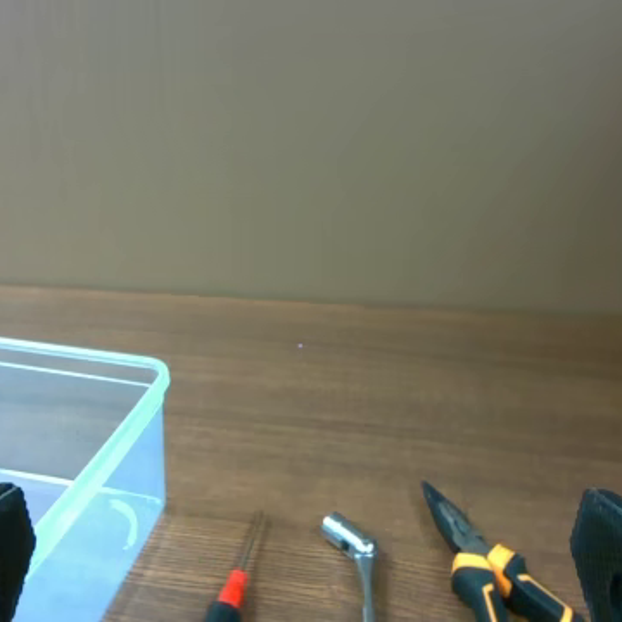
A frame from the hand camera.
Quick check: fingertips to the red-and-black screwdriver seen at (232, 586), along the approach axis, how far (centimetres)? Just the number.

12.8

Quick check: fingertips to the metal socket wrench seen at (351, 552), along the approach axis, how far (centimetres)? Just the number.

15.8

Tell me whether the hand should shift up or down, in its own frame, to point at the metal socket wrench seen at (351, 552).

down

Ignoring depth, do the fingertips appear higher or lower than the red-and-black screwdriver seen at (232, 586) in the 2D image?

higher

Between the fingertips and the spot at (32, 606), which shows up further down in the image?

the spot at (32, 606)

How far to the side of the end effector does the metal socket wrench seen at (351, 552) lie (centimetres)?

right 2.6

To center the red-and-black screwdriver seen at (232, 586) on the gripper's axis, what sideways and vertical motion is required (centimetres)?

left 3.7, then down 17.5

